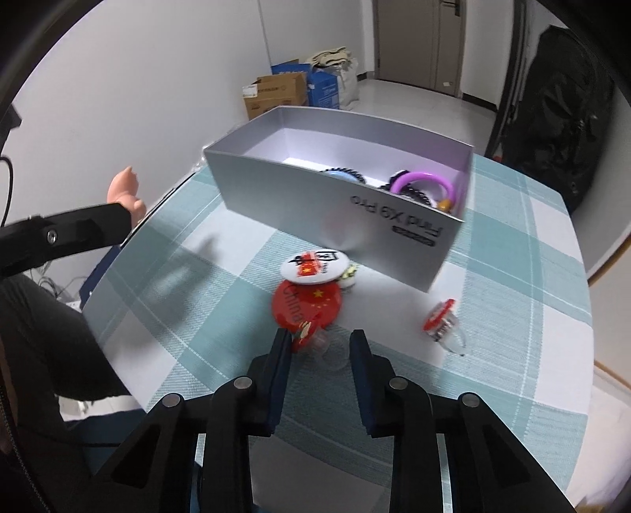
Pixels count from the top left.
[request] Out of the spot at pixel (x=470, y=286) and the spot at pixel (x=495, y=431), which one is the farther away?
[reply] The spot at pixel (x=470, y=286).
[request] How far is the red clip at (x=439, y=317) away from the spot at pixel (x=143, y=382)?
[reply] About 7.4 inches.
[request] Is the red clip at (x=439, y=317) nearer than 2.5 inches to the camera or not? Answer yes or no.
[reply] No.
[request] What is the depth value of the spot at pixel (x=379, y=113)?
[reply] About 49.6 inches.
